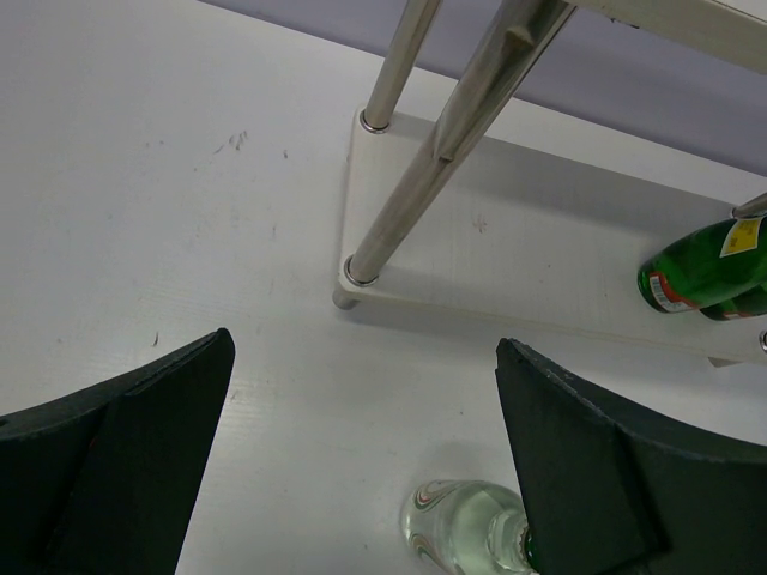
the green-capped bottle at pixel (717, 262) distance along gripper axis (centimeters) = 20
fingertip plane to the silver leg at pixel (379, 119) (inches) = 13
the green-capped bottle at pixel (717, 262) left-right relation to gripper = right
